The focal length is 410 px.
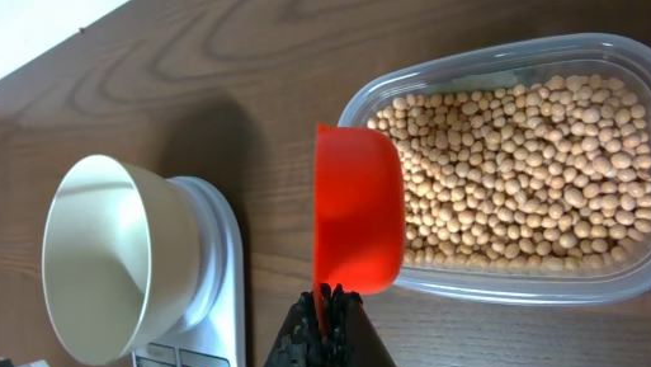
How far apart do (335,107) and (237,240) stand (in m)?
0.14

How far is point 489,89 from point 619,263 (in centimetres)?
10.1

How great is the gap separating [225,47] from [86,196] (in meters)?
0.19

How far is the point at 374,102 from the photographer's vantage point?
23.7 centimetres

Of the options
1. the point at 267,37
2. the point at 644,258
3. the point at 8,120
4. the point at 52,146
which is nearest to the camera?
the point at 644,258

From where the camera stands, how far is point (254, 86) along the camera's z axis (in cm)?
38.1

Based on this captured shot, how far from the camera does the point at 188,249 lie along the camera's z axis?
1.058ft

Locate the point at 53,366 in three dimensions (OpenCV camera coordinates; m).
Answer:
(-0.373, 0.251, 0.550)

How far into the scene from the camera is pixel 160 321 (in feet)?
1.01

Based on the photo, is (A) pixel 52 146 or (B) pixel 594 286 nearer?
(B) pixel 594 286

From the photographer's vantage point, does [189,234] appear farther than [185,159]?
No

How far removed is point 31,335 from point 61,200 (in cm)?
36.8

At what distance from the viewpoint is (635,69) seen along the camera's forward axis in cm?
17.4

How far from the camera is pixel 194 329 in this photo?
1.213ft

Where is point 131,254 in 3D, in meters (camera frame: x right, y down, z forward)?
(-0.192, 0.070, 0.402)

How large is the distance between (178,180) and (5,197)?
503 mm

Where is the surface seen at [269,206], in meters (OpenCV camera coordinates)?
(-0.049, 0.020, 0.361)

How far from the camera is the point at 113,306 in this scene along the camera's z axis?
0.38 meters

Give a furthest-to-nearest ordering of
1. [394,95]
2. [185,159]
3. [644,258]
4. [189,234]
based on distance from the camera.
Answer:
[185,159], [189,234], [394,95], [644,258]

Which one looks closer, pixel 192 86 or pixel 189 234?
pixel 189 234

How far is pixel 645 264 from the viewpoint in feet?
0.55

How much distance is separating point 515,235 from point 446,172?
0.05 meters

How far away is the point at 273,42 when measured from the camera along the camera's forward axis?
14.64 inches
